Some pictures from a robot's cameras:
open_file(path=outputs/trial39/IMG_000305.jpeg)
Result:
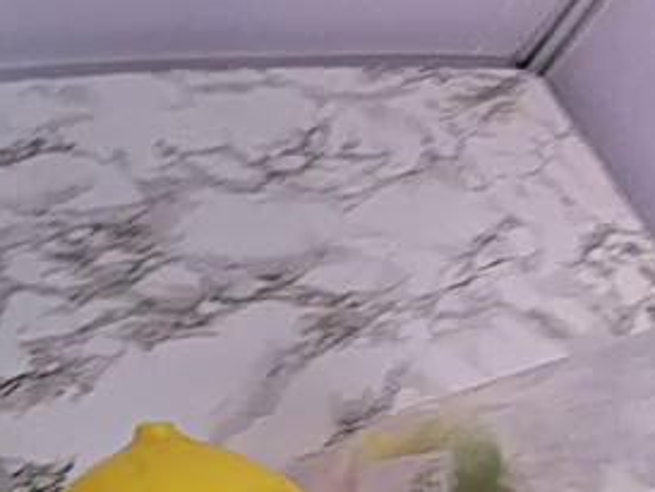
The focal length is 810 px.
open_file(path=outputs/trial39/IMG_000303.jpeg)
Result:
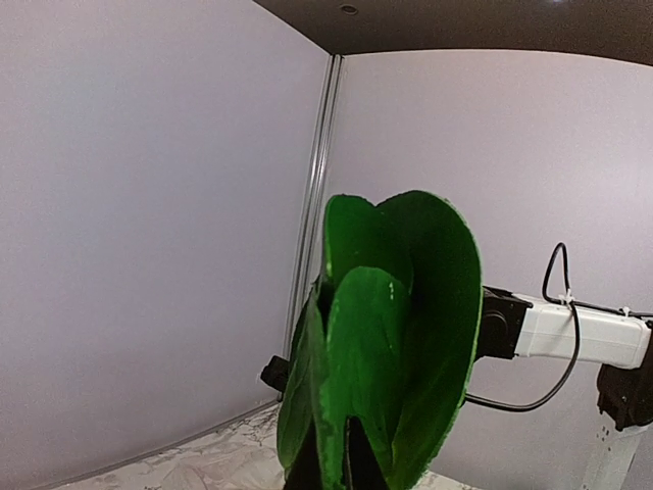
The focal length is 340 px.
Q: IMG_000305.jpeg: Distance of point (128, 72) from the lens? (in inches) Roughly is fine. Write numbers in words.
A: twenty-one inches
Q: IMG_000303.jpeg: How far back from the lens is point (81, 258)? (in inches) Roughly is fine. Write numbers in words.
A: seventeen inches
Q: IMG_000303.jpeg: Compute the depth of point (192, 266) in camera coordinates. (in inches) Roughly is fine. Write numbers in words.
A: twenty-four inches
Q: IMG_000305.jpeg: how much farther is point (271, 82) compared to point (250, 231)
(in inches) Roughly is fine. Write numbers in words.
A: three inches
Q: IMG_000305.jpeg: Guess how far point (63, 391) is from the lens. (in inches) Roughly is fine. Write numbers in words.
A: fifteen inches
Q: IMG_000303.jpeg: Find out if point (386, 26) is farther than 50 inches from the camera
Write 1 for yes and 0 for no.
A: 1
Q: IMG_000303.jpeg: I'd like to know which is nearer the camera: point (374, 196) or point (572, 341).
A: point (572, 341)
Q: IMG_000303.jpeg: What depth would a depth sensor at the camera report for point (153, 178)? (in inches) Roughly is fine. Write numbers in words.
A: twenty-one inches
